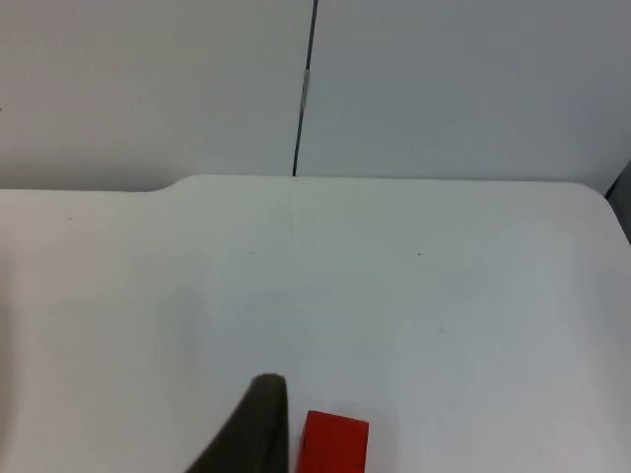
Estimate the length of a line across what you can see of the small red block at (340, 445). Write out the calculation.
Actual size ≈ 4.8 cm
Edges: (301, 441), (365, 448)
Apparent size = √((365 − 301)² + (448 − 441)²) = 64 px
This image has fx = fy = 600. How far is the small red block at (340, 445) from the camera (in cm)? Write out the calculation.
Depth = focal length × actual size ÷ apparent size = 600 × 4.8 ÷ 64 = 45.0 cm
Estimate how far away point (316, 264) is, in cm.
61.6
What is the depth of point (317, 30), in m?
0.534
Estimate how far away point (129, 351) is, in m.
0.530
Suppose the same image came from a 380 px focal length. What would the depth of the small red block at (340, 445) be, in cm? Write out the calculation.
Depth = focal length × actual size ÷ apparent size = 380 × 4.8 ÷ 64 = 28.5 cm
